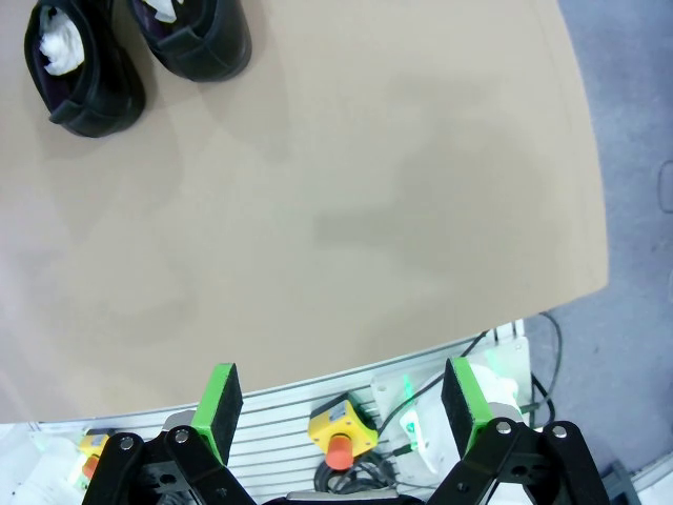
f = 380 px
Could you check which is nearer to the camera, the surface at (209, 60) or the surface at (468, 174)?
the surface at (209, 60)
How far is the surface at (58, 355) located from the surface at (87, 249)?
17.1cm
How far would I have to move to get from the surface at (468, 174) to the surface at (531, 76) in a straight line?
11.4cm
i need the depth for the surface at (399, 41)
28.6cm
